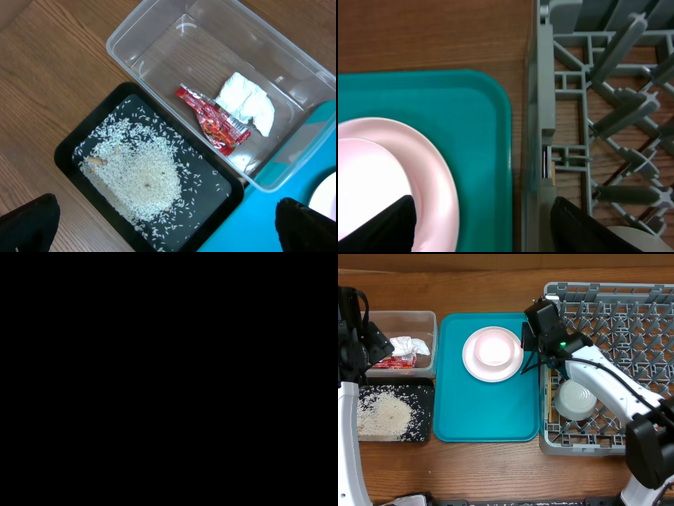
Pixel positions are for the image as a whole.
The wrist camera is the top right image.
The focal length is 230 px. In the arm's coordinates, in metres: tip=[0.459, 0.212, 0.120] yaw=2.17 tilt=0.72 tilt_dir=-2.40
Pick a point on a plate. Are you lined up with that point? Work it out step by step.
Plate: pixel (435, 174)
Where the gripper would land, going straight down: (498, 199)
Gap right in the image ≈ -0.056 m
Gap up in the image ≈ 0.021 m
Image right, in the arm's axes = (cos(yaw), sin(yaw)) = (cos(2.17), sin(2.17)) = (-0.564, 0.826)
Image up, in the arm's axes = (-sin(yaw), cos(yaw)) = (-0.826, -0.564)
Move = gap right * image right + gap up * image up = -0.056 * (-0.564, 0.826) + 0.021 * (-0.826, -0.564) = (0.014, -0.058) m
New position = tip + move = (0.459, 0.212) + (0.014, -0.058) = (0.473, 0.154) m
Length of the move = sqrt(0.014^2 + (-0.058)^2) = 0.060 m
Lined up (within 0.02 m)? 0.060 >= 0.02, so no
